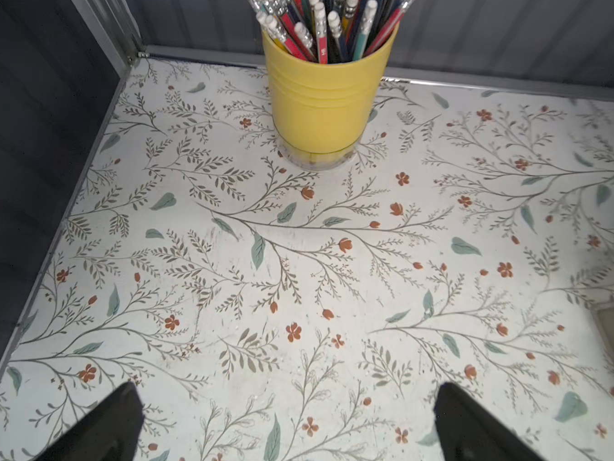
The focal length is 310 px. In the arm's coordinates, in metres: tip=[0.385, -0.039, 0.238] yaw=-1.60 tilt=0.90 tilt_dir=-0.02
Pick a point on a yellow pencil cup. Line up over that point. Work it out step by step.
Yellow pencil cup: pixel (322, 95)
Going straight down, the gripper lands at: (289, 381)
Error right in the picture ≈ 0.029 m
Error up in the picture ≈ 0.203 m
Picture right, in the arm's axes = (cos(yaw), sin(yaw)) = (cos(-1.60), sin(-1.60)) = (-0.029, -1.000)
Picture up, in the arm's axes = (-sin(yaw), cos(yaw)) = (1.000, -0.029)
Move = error right × picture right + error up × picture up = 0.029 × (-0.029, -1.000) + 0.203 × (1.000, -0.029) = (0.202, -0.035) m
New position = tip + move = (0.385, -0.039) + (0.202, -0.035) = (0.587, -0.074) m
Distance to move = √(0.202² + (-0.035)²) = 0.205 m
Already lined up (within 0.02 m)? 0.205 ≥ 0.02, so no
